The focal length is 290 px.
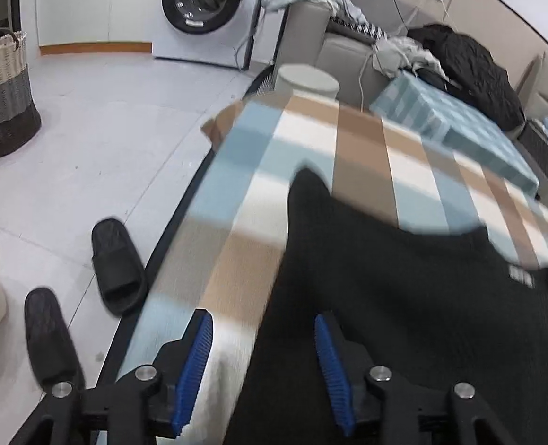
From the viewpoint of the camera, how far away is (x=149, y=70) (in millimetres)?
1623

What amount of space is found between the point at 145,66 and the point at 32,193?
50.23 inches

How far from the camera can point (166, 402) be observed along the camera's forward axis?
0.064 metres

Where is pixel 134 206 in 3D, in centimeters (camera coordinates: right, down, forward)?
(-46.0, -5.8, 88.4)

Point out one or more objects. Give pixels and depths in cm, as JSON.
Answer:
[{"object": "black knit garment", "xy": [437, 314], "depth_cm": 19.0}]

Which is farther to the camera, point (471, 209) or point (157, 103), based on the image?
point (157, 103)

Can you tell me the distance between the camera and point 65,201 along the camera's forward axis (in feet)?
2.710

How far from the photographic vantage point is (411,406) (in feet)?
0.191

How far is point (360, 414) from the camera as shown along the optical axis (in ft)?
0.201

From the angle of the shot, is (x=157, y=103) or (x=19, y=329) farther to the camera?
(x=157, y=103)

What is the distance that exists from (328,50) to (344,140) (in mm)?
1380

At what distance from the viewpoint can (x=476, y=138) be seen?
35.75 inches

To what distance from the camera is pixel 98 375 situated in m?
0.526

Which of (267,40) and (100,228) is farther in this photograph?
(267,40)

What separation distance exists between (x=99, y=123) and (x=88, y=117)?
10.6 cm

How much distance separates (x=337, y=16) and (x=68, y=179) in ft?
5.627

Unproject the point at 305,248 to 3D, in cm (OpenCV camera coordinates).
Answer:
(2.0, 1.7, 19.0)

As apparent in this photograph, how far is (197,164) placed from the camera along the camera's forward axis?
1.086 m
